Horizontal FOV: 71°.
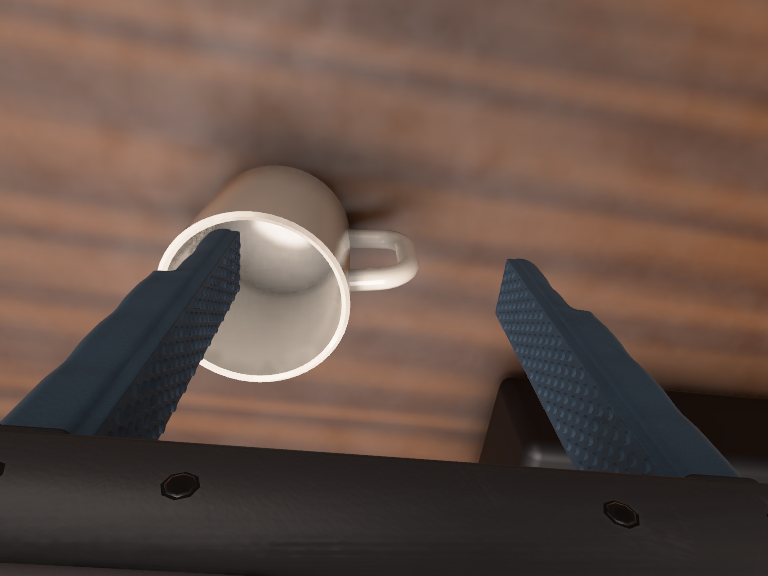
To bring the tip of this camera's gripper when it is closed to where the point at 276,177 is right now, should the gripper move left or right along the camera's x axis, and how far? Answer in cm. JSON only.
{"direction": "left", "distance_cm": 5.3}

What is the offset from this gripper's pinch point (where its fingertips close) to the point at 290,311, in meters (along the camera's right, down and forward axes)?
(-0.052, 0.020, 0.118)

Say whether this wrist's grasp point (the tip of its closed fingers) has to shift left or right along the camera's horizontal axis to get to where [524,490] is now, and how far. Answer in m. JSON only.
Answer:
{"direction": "right", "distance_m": 0.024}

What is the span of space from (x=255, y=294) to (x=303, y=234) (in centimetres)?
11.5

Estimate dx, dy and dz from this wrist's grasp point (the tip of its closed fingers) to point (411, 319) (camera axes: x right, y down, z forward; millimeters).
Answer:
(23, 27, 161)

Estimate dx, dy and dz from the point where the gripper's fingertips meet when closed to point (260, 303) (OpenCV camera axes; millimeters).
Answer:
(-72, 15, 124)

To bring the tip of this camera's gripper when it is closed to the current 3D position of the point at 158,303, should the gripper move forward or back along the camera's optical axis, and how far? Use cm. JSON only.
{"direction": "back", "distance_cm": 7.2}

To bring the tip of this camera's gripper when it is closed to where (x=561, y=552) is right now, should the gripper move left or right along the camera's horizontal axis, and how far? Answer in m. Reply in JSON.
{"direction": "right", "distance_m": 0.026}

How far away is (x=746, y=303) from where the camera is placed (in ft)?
1.225

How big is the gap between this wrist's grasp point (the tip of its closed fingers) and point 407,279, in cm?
6.2

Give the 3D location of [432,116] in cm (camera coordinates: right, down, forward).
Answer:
(2.8, -9.8, 31.0)

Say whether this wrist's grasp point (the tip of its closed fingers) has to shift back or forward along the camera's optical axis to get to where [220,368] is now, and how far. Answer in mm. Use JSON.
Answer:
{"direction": "forward", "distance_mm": 60}

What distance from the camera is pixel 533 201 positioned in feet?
1.099

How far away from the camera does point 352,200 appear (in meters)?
0.330

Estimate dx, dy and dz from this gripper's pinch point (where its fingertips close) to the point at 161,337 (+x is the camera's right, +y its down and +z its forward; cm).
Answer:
(-4.6, 1.7, -8.5)

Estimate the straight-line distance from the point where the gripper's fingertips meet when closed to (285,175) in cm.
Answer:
11.6

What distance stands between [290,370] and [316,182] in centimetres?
11.0

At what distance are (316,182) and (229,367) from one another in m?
0.115

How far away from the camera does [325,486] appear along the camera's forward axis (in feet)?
0.235

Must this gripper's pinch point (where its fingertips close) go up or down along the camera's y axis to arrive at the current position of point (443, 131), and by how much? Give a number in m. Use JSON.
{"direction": "up", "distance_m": 0.086}
